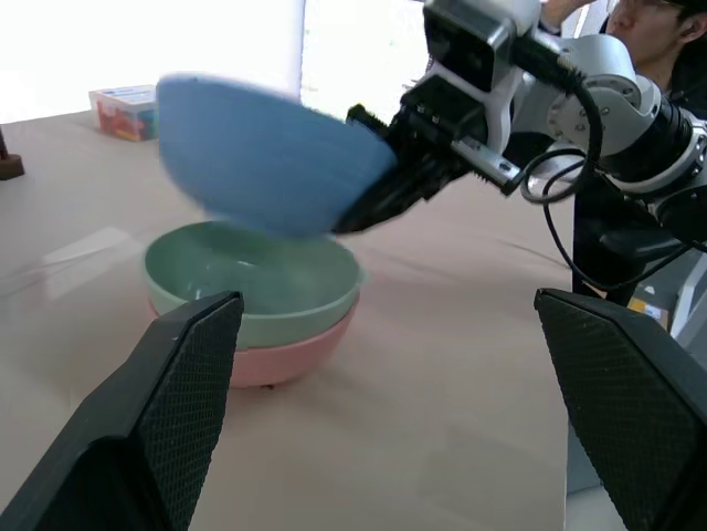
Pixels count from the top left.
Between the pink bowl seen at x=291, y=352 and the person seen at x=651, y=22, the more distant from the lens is the person.
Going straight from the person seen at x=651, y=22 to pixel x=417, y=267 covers 87 centimetres.
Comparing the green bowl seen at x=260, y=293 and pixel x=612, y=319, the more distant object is the green bowl seen at x=260, y=293.
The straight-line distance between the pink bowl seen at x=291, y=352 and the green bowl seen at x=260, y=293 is 10 centimetres.
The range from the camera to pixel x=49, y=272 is 35 centimetres.
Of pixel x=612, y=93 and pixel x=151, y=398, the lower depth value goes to pixel x=151, y=398.
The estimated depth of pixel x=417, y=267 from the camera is 42 centimetres.
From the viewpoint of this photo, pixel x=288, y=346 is 24 centimetres away.
